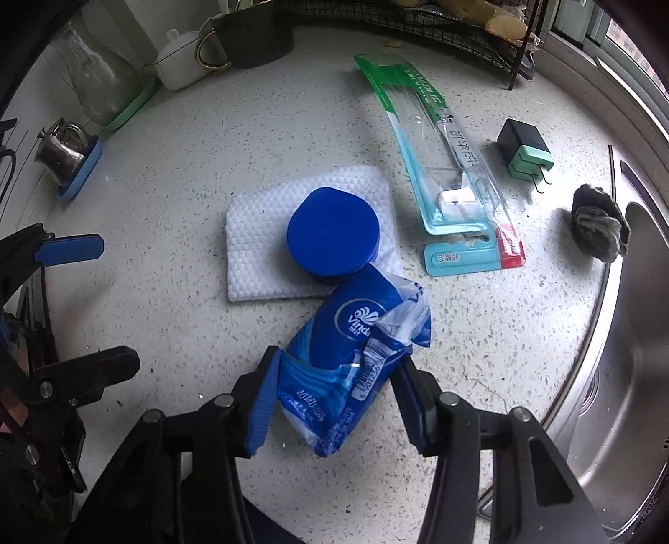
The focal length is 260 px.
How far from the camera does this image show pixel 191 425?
6.6 centimetres

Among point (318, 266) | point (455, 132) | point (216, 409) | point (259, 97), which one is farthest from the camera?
point (259, 97)

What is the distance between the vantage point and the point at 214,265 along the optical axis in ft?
0.57

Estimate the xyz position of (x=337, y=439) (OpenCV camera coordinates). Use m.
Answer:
(0.001, 0.072, 0.103)

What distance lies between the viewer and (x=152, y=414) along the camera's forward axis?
0.212 ft

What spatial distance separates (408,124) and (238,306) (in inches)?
7.90

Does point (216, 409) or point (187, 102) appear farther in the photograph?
point (187, 102)

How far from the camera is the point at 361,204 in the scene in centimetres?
13.8

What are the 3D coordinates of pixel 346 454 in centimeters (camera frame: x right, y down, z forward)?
(0.7, 10.3, 13.0)

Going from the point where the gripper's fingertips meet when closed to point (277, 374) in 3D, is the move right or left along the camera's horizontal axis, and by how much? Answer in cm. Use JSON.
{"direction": "left", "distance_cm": 2.8}

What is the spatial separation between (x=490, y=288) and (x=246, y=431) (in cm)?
15.4

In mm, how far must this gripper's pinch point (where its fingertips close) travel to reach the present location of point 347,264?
48

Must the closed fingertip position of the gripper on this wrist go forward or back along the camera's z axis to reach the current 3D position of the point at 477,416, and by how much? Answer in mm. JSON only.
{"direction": "back", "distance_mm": 64}

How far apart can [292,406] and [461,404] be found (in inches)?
2.94

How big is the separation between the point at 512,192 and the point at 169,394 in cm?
31.4

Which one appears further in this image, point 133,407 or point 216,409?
point 133,407

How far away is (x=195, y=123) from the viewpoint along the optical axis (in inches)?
9.00

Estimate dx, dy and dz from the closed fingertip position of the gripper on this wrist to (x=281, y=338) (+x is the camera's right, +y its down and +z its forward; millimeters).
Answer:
(-35, -3, 24)

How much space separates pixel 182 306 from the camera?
0.17 meters

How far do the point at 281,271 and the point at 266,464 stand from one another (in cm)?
12.9

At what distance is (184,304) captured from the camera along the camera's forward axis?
0.557ft

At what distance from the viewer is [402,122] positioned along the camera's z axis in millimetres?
181

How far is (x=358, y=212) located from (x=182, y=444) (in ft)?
0.45

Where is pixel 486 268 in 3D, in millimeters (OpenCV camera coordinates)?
(98, -11, 143)

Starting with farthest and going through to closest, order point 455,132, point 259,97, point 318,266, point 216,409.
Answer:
point 259,97
point 455,132
point 318,266
point 216,409

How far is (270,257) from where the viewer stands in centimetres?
15.5

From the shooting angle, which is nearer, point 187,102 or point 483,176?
point 483,176
